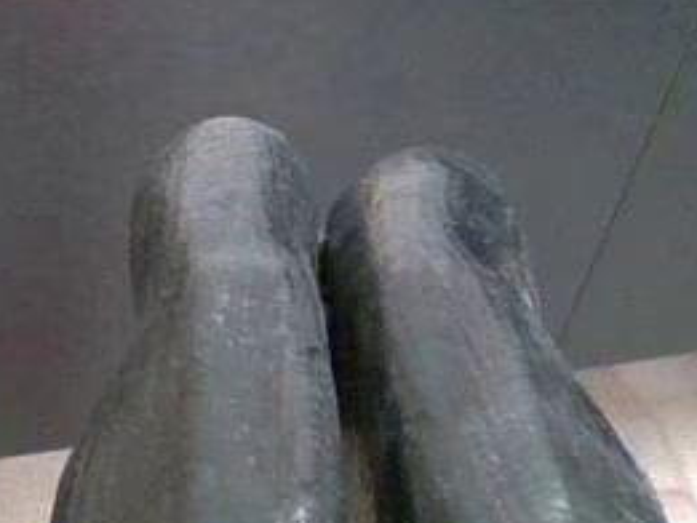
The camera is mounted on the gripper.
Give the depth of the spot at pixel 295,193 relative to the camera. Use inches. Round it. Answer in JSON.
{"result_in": 4}
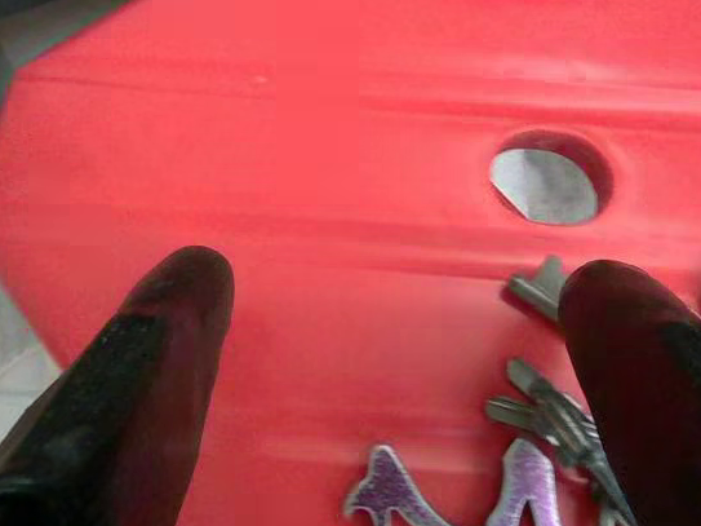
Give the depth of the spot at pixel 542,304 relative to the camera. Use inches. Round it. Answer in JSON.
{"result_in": 5}
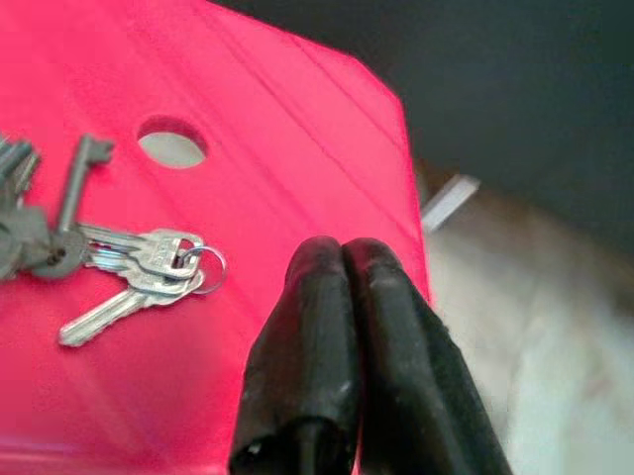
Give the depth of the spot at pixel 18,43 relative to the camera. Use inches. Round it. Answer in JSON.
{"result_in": 7}
